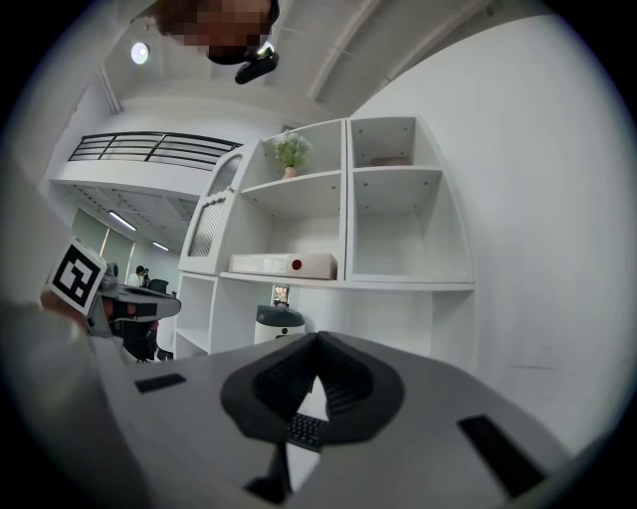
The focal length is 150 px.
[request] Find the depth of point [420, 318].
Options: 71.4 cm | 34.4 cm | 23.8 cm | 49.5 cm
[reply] 49.5 cm
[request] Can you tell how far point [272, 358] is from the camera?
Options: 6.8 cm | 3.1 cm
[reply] 6.8 cm
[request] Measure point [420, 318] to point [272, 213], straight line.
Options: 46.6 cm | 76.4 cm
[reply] 76.4 cm
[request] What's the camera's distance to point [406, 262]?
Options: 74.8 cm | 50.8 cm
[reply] 50.8 cm
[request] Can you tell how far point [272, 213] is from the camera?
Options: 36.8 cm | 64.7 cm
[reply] 64.7 cm
